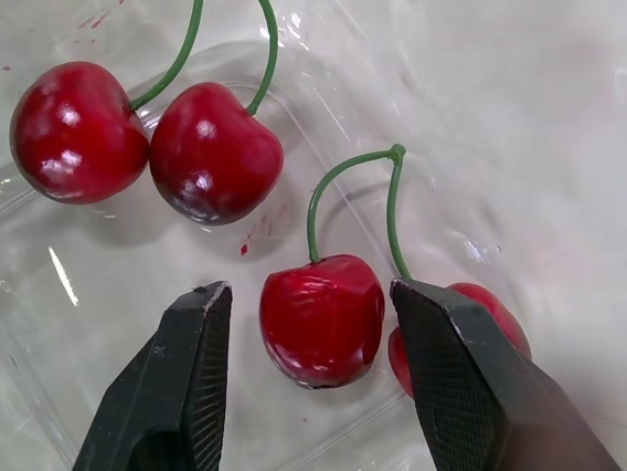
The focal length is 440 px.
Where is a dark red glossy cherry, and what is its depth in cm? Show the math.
Location: (78, 139)
Opposite edges: (42, 76), (107, 197)
Span in pixels = sqrt((107 - 42)^2 + (197 - 76)^2) = 137 px
Physical span: about 3.0 cm
Depth = focal length * physical span / span in pixels = 440 * 3.0 / 137 = 9.6 cm
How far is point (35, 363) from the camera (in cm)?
11.6
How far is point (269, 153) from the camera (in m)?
0.100
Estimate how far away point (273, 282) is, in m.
0.104
